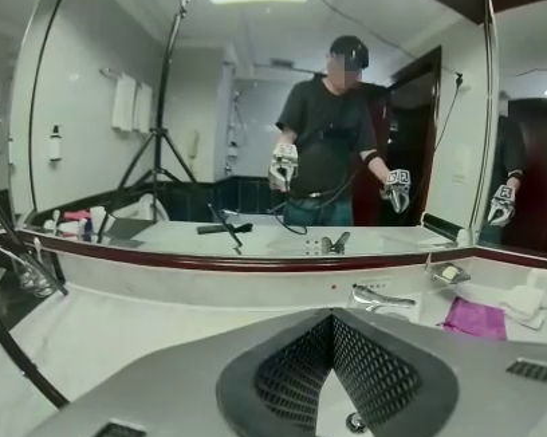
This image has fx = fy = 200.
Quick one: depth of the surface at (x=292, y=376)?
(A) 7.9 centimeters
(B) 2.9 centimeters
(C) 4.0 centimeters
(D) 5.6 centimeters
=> A
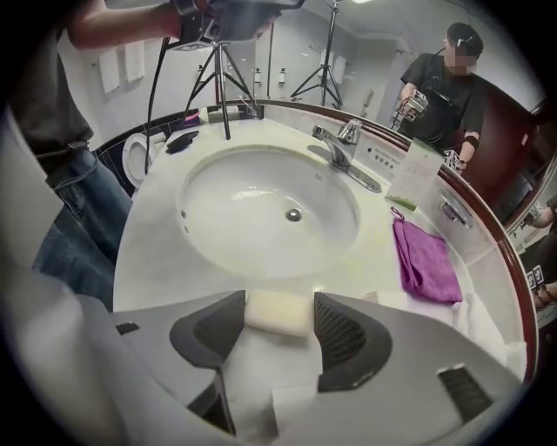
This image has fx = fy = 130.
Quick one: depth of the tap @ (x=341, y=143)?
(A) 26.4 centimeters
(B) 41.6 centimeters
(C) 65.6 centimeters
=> A
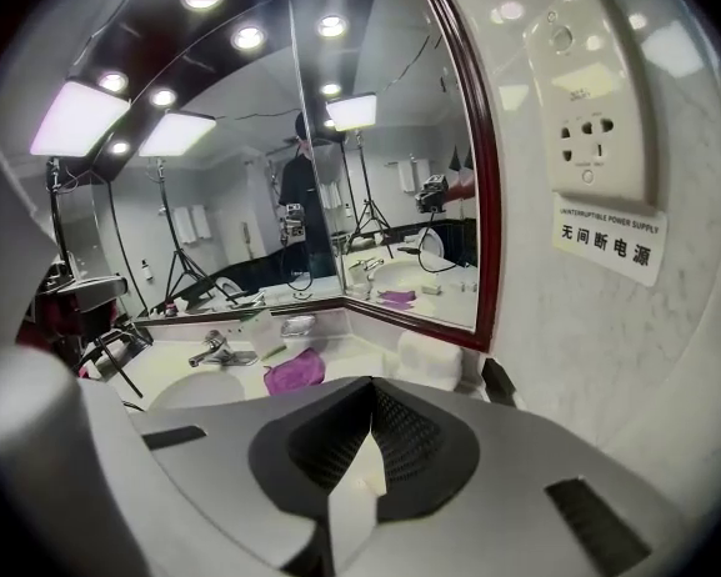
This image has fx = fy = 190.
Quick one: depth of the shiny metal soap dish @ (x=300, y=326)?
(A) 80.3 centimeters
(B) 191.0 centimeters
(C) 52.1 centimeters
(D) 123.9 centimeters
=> C
